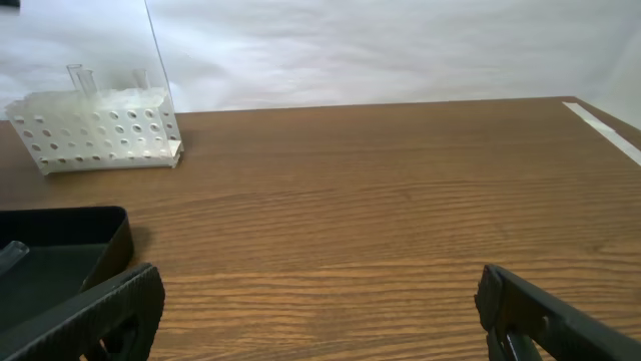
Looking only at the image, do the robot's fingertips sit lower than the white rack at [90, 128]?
yes
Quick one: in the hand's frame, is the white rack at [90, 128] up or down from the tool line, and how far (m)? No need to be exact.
down: 0.06 meters
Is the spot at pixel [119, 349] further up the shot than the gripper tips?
no
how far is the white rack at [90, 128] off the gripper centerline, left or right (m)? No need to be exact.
left: 0.29 meters
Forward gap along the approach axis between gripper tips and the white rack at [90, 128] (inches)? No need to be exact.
12 inches
